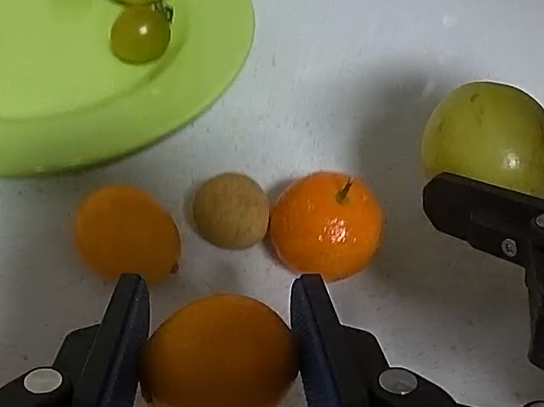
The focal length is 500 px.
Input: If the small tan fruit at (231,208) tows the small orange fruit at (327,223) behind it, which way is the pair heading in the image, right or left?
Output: left
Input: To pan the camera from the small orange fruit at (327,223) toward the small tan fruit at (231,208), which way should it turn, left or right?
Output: left
